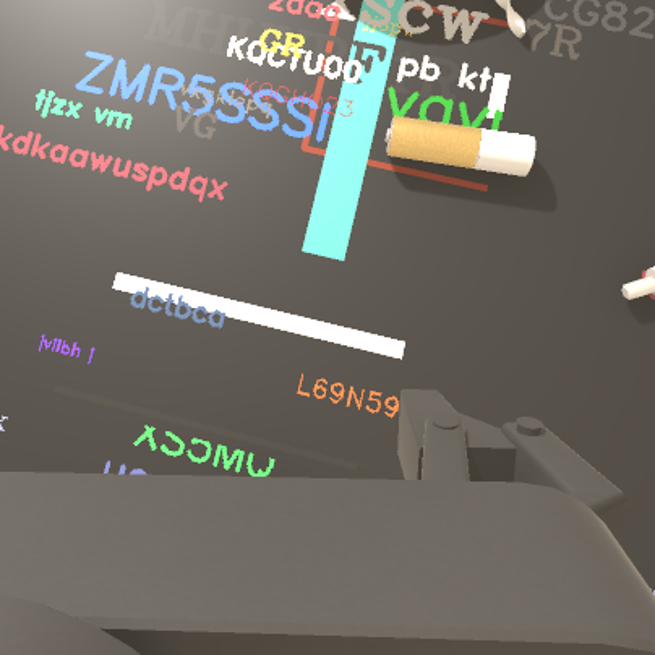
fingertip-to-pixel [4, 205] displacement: Left: 8 cm / up: 3 cm / forward: 11 cm.
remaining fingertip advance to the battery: 11 cm.
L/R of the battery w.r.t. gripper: Right.
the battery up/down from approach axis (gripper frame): Up: 5 cm.
